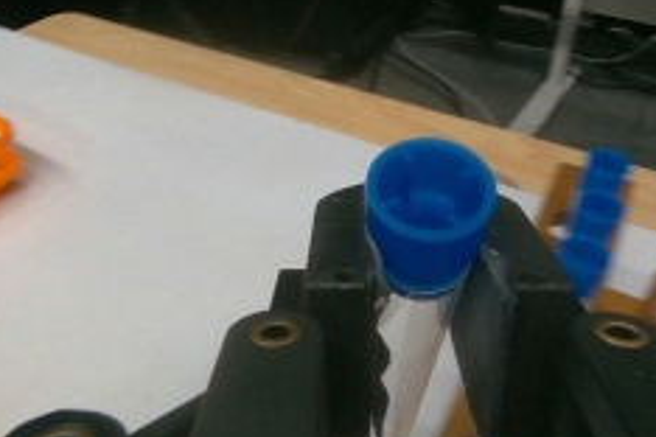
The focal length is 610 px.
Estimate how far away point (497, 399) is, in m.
0.080
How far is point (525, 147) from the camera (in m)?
0.489
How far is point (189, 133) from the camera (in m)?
0.471
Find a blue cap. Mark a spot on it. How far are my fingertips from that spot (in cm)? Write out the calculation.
Where the fingertips would meet: at (400, 241), depth ≈ 11.2 cm
Blue cap: at (433, 247), depth ≈ 8.1 cm
Forward = object depth - fingertip depth = 8.1 - 11.2 = -3.1 cm
Right of the fingertips ≈ 0.2 cm
Down from the fingertips ≈ -0.1 cm
Straight-line distance = sqrt(forward^2 + right^2 + down^2) = sqrt((-3.1)^2 + 0.2^2 + (-0.1)^2) = 3.1 cm
